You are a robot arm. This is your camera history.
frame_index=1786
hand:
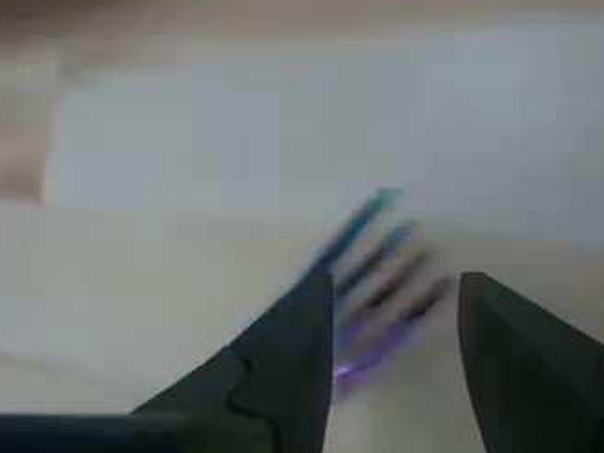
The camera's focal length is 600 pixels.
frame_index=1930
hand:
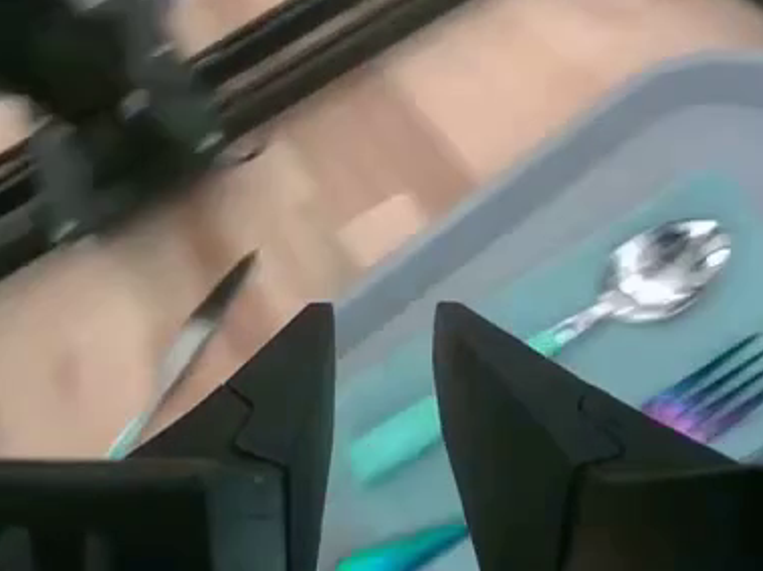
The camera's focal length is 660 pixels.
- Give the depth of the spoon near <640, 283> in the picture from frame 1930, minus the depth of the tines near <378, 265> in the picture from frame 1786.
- 17.3 centimetres
